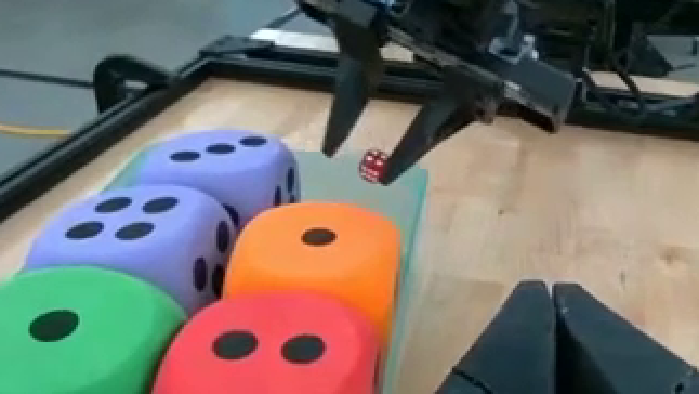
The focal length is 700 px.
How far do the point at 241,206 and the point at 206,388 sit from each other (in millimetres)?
154

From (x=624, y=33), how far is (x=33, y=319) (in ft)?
2.891

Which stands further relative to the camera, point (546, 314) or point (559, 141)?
point (559, 141)

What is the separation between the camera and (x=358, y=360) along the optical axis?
280 millimetres

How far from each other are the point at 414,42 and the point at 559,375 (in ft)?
1.106

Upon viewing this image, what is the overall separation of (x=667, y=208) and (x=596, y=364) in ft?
1.673

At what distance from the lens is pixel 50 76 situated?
3.032 m

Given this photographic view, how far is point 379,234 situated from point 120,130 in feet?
1.166

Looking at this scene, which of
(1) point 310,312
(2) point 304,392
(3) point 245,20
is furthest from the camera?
(3) point 245,20

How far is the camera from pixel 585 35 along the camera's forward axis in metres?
0.659

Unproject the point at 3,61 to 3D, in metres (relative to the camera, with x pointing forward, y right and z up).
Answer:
(3.174, -1.393, 0.560)

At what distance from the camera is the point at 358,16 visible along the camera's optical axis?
395 millimetres

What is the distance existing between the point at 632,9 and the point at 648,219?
0.536 meters

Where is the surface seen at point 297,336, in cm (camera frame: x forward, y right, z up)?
(28.9, -1.9, -5.6)

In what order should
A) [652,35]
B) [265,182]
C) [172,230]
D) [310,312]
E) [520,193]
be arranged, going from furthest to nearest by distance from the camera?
[652,35], [520,193], [265,182], [172,230], [310,312]

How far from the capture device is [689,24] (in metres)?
0.926

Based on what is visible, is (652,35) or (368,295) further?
(652,35)

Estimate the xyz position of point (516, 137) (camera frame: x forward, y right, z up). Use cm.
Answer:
(64.6, 15.8, 5.6)

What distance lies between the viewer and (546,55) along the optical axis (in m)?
0.690

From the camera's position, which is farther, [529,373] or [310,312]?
[310,312]

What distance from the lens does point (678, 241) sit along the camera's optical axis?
48.9 cm

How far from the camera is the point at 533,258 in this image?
47.5 cm

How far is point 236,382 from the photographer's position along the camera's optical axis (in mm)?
269
